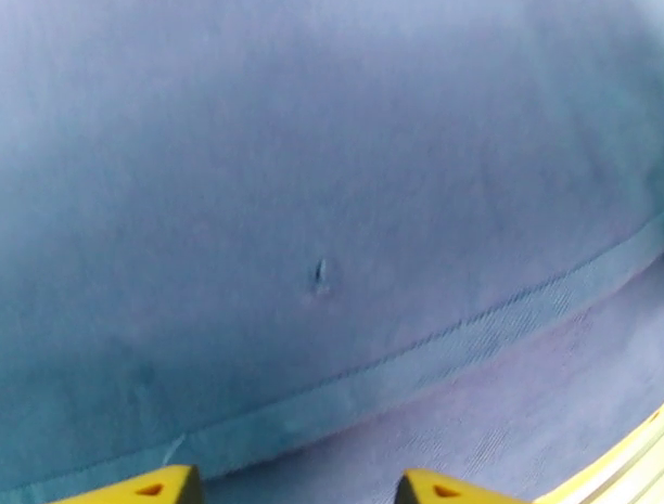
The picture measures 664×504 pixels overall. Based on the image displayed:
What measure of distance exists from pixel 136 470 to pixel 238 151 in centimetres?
9.9

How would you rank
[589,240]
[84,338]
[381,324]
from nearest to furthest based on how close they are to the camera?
[84,338] < [381,324] < [589,240]

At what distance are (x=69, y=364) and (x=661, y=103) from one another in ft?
0.888

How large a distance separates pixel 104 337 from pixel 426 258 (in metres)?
0.098

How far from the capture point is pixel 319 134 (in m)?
0.133

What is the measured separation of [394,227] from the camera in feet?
0.447

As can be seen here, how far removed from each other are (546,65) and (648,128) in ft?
0.219

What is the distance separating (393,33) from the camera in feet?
0.461

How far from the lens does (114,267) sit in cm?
11.7

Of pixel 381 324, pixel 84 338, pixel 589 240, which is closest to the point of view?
pixel 84 338

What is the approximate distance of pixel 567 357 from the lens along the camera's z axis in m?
0.150

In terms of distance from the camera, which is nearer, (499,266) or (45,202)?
(45,202)

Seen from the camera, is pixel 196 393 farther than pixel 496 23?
No

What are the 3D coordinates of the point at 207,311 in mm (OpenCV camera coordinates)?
(-34, 16, 123)

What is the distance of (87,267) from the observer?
116 mm

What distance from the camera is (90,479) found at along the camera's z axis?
4.32 inches

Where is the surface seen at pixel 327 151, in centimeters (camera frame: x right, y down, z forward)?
(-0.1, -3.0, 13.3)

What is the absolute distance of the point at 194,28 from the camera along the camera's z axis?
130mm

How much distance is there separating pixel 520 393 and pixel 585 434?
0.148 ft

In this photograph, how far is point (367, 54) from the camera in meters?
0.138

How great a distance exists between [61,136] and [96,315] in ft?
0.188

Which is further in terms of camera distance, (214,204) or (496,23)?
(496,23)

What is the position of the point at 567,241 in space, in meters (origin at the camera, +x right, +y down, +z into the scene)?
(0.088, -0.005, 0.151)
